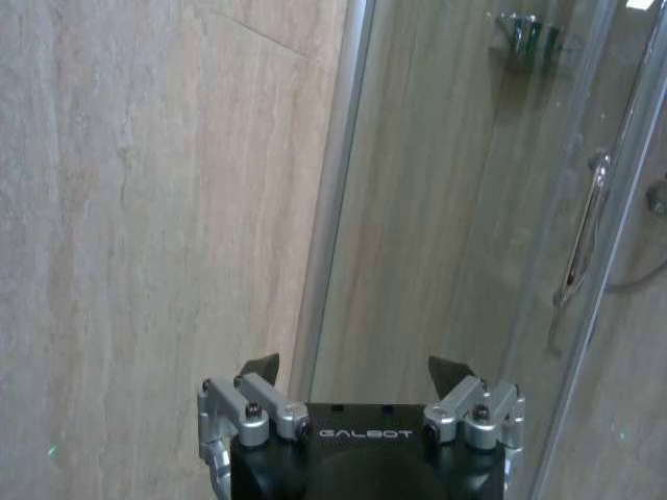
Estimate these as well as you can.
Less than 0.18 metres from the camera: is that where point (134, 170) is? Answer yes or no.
no
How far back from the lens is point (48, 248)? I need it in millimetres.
396
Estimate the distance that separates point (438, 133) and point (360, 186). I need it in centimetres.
16.4
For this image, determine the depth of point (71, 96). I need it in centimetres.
37.7
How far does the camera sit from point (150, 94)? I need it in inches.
16.9
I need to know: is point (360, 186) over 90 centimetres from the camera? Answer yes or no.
no
